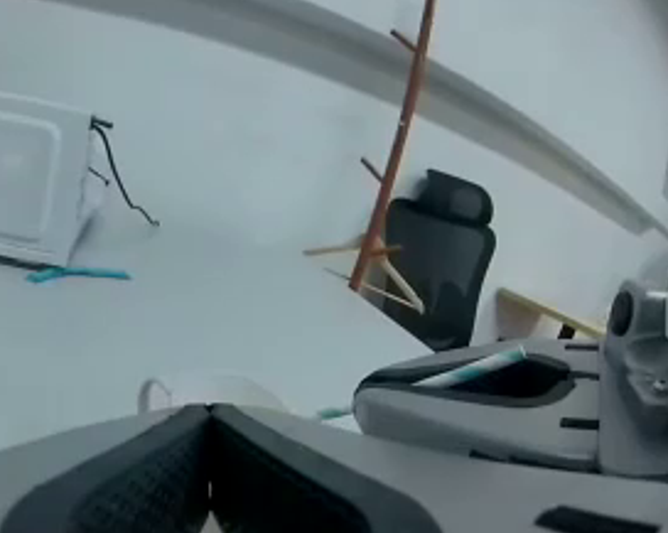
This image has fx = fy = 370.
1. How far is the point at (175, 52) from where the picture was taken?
90.2cm
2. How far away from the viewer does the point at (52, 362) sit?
29.0cm
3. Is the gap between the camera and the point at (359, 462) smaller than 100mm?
yes
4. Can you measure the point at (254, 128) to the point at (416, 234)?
71.3cm
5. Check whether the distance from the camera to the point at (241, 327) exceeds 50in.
no
